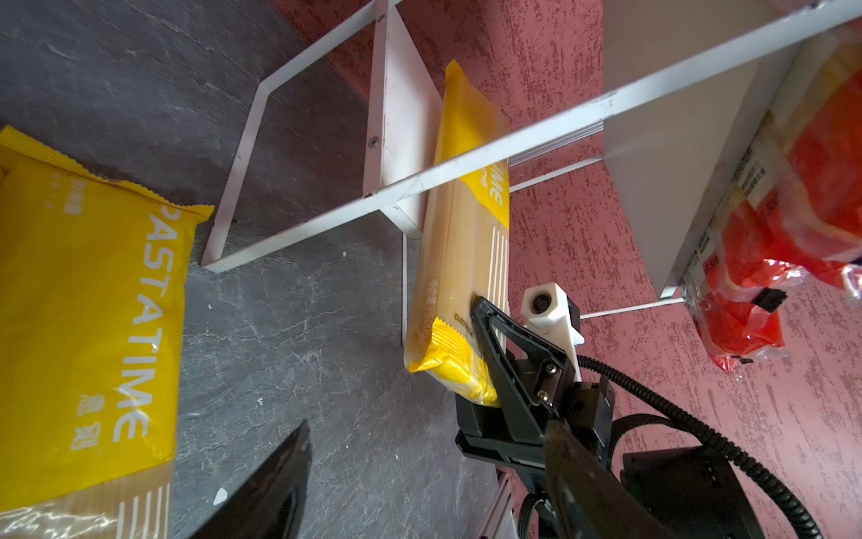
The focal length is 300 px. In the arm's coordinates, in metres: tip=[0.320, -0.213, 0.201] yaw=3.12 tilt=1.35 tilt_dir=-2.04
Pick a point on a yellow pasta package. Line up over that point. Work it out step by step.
Yellow pasta package: at (465, 252)
Going straight down, the gripper lands at: (148, 460)
Offset right in the picture: about 0.053 m
Offset up in the picture: about 0.105 m
Picture right, in the arm's axes = (cos(yaw), sin(yaw)) = (cos(3.12), sin(3.12)) = (-1.000, 0.022)
Picture up, in the arm's axes = (-sin(yaw), cos(yaw)) = (-0.022, -1.000)
Move = offset right * picture right + offset up * picture up = 0.053 * (-1.000, 0.022) + 0.105 * (-0.022, -1.000) = (-0.055, -0.104) m
New position = tip + move = (0.320, -0.213) + (-0.055, -0.104) = (0.265, -0.317) m
Length of the move = sqrt((-0.055)^2 + (-0.104)^2) = 0.118 m
Lined up before the move (within 0.02 m)? 0.118 >= 0.02, so no
